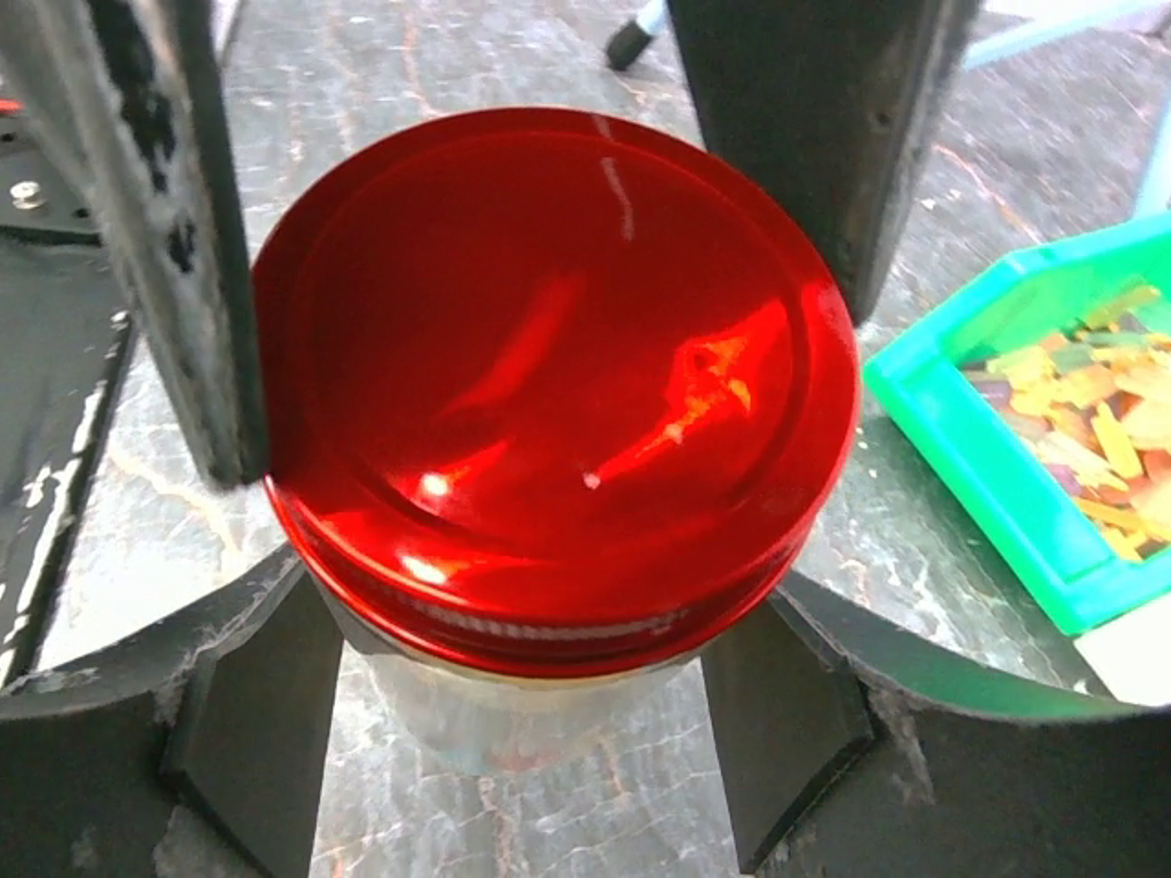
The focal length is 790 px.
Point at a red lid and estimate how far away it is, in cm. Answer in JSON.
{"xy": [562, 342], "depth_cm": 7.9}
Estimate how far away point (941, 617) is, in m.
0.29
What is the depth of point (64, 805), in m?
0.06
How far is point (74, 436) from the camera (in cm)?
27.1
